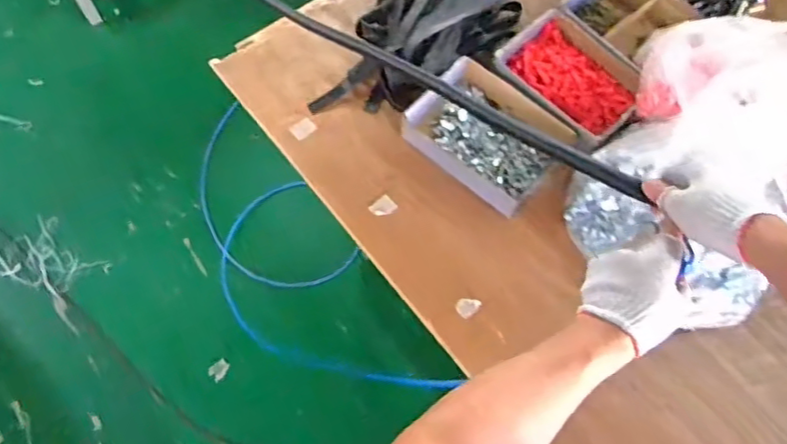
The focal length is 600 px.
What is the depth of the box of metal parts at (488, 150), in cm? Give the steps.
Opposite edges: (424, 92), (542, 182)
Physical size ~ 24.5 cm
Size in pixels = sqrt((542 - 424)**2 + (182 - 92)**2) = 148 px
Depth = focal length * physical size / size in pixels = 600 * 24.5 / 148 = 99.3 cm
